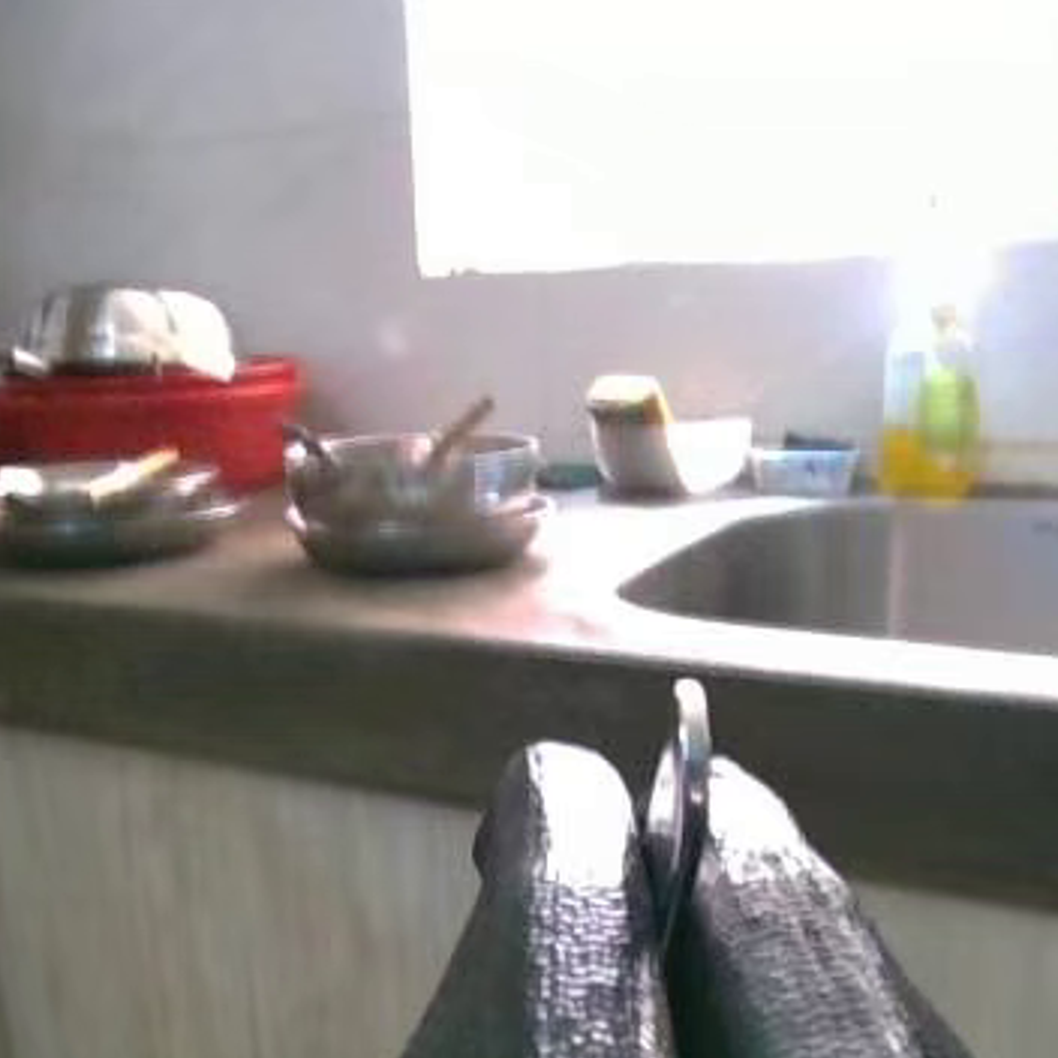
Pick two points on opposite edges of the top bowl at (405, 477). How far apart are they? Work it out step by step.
True span: about 13.9 cm
Opposite edges: (290, 482), (536, 473)
Span in pixels = sqrt((536 - 290)^2 + (482 - 473)^2) = 246 px
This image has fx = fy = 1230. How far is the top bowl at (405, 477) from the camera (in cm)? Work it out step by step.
Depth = focal length * true span / span in pixels = 1230 * 13.9 / 246 = 69.5 cm
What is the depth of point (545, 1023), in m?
0.063
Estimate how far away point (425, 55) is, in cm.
108.3
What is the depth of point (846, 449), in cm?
94.4
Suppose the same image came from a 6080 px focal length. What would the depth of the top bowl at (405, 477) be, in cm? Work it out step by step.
Depth = focal length * true span / span in pixels = 6080 * 13.9 / 246 = 343.5 cm
